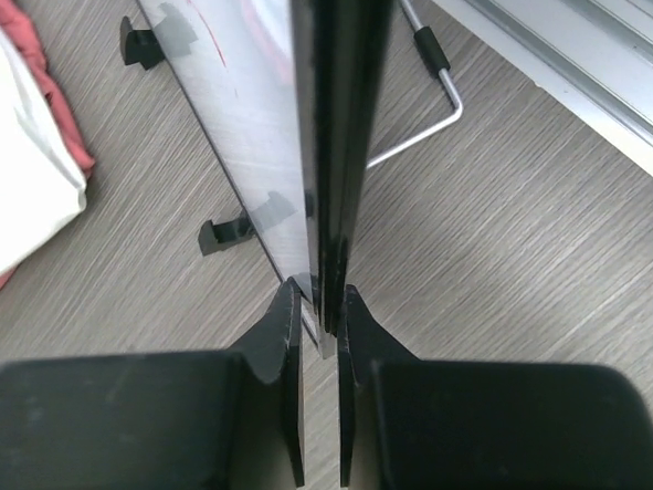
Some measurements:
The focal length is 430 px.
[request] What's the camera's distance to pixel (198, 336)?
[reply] Around 11.8 inches.
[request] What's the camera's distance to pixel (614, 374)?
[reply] Around 1.4 inches.
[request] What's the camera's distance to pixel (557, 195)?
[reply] Around 8.6 inches.
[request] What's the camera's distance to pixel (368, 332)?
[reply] Around 3.9 inches.
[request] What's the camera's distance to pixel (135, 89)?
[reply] Around 12.5 inches.
